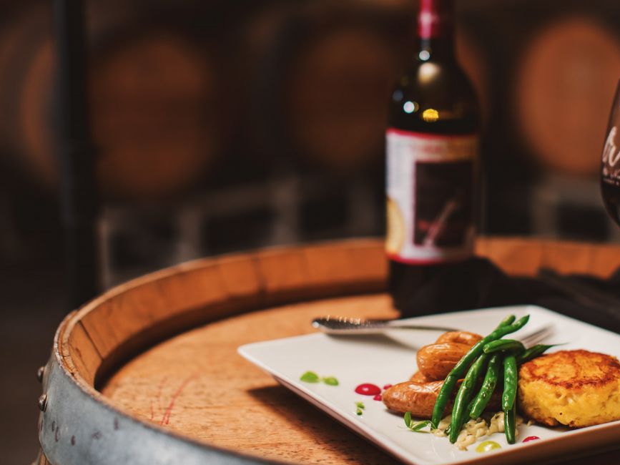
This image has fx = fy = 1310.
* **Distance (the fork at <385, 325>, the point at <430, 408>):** 14.1 cm
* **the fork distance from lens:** 90.8 cm
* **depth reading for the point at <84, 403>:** 73.8 cm
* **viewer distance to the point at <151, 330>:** 96.0 cm
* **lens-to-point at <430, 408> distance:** 77.6 cm
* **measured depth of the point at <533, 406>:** 77.1 cm
